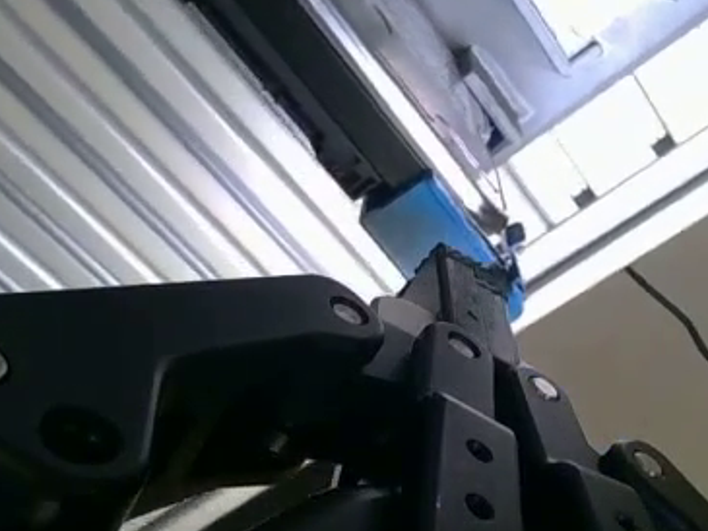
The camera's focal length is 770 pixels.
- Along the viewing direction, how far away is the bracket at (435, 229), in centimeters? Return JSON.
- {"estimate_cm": 17.5}
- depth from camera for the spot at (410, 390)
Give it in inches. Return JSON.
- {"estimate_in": 4.3}
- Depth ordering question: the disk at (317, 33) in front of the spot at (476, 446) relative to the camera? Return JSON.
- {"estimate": false}
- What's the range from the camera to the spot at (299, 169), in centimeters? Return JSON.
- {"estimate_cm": 33.9}
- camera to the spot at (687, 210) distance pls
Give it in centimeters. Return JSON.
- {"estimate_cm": 33.1}
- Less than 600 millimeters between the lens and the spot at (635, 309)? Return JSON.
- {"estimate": false}
